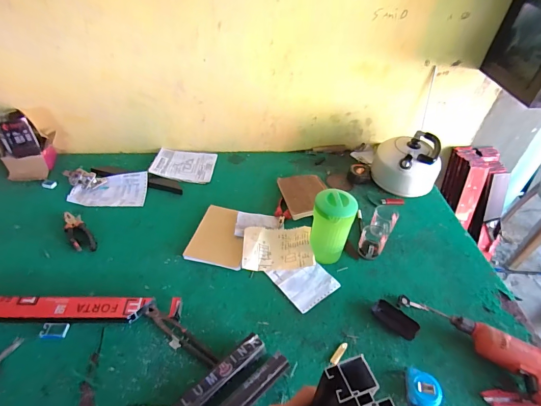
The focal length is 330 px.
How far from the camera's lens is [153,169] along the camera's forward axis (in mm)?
1170

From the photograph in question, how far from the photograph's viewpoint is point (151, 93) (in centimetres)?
113.5

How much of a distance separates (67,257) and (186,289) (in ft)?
1.12

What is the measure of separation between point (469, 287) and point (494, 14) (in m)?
0.86

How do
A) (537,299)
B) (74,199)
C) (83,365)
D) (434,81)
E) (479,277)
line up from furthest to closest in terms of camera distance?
(537,299)
(434,81)
(74,199)
(479,277)
(83,365)

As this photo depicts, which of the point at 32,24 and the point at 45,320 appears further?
the point at 32,24

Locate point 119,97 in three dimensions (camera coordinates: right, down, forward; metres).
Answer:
(-0.504, -0.354, 1.121)

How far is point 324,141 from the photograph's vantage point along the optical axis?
1339 mm

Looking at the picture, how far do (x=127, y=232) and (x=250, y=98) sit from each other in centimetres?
60.5

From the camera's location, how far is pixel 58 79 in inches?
42.43

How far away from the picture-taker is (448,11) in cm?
105.0

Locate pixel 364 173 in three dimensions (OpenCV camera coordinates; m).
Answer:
(0.343, -0.107, 1.221)

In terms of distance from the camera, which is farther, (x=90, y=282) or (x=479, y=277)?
(x=479, y=277)

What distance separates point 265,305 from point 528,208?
2.20 m

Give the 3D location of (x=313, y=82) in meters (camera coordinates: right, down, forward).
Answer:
(0.149, -0.423, 1.176)

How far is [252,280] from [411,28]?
0.94 metres

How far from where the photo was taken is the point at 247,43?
1.06 meters

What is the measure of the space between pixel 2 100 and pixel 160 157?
56.2 centimetres

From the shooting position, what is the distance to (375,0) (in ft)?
3.34

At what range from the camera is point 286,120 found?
1249mm

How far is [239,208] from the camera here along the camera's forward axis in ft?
3.67

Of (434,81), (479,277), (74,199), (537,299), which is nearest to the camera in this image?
(479,277)

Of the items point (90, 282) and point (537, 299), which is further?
point (537, 299)
